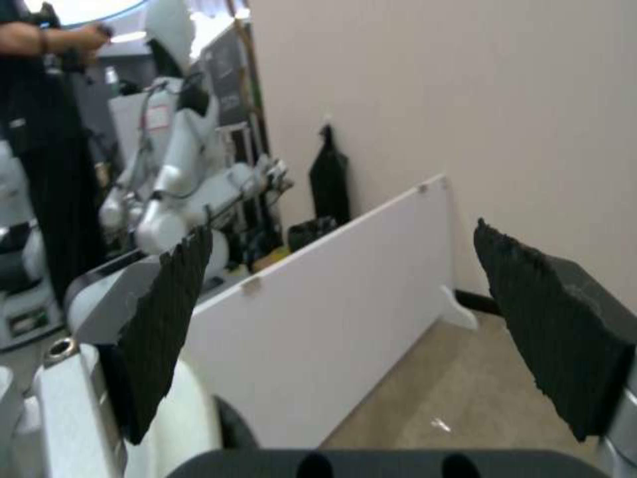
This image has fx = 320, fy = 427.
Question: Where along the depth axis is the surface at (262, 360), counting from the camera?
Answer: That's 28.8 in.

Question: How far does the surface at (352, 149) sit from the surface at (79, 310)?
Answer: Estimated: 45.7 in.

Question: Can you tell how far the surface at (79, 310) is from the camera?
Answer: The depth is 36.5 in.

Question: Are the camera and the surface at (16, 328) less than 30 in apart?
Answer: no

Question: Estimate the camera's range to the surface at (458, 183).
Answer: Close to 47.0 in.

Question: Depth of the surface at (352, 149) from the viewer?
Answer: It's 61.2 in away.

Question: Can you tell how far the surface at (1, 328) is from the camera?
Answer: Approximately 66.9 in.

